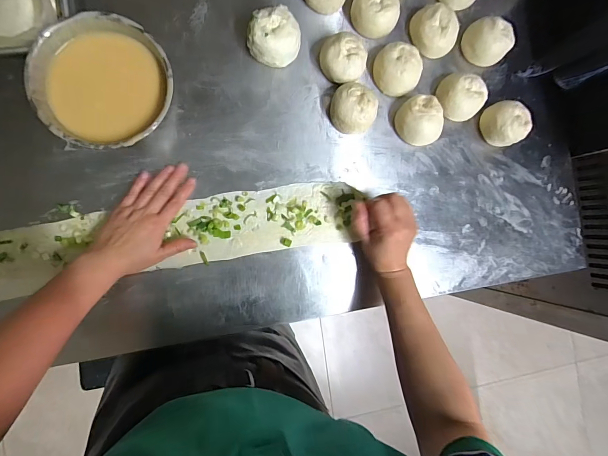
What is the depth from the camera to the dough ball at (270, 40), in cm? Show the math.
Edge pixels: (277, 5), (277, 68)
Actual size across the view ≈ 9.5 cm
Size in the image = 68 - 5 = 63 px
Focal length ≈ 330 px
Distance = focal length * actual size / size in the image = 330 * 9.5 / 63 = 49.8 cm
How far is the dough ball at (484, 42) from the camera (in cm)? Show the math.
Edge pixels: (460, 41), (515, 41)
Actual size across the view ≈ 9.2 cm
Size in the image = 515 - 460 = 55 px
Distance = focal length * actual size / size in the image = 330 * 9.2 / 55 = 55.2 cm
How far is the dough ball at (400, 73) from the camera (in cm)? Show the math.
Edge pixels: (397, 42), (397, 97)
Actual size across the view ≈ 8.8 cm
Size in the image = 97 - 42 = 55 px
Distance = focal length * actual size / size in the image = 330 * 8.8 / 55 = 52.8 cm
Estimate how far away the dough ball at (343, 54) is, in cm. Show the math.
Edge pixels: (342, 31), (342, 84)
Actual size across the view ≈ 8.1 cm
Size in the image = 84 - 31 = 53 px
Distance = focal length * actual size / size in the image = 330 * 8.1 / 53 = 50.4 cm
